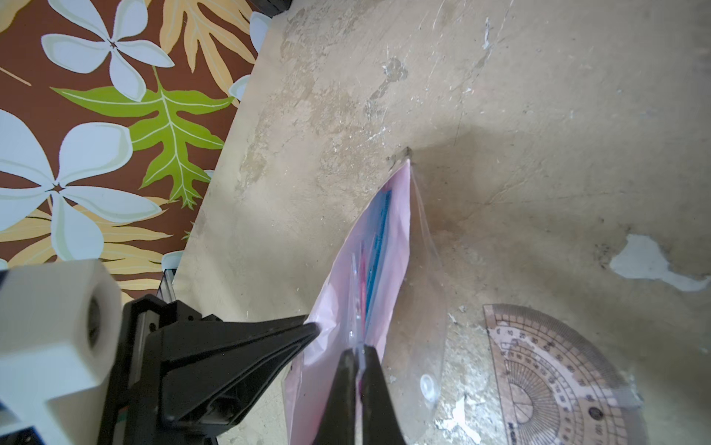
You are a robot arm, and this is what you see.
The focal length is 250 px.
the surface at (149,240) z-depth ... 20.4 inches
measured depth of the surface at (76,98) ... 15.0 inches
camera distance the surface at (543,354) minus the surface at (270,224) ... -7.6 inches
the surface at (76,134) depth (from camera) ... 15.6 inches
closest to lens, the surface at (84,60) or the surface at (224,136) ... the surface at (84,60)
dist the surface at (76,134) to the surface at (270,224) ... 14.3 inches
